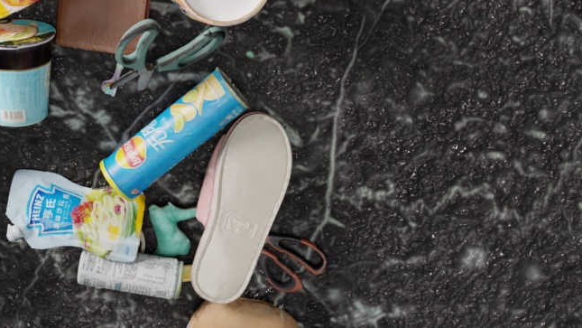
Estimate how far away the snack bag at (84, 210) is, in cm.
115.9
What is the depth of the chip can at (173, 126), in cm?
112.7
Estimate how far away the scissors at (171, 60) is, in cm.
107.7
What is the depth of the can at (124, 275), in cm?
117.8
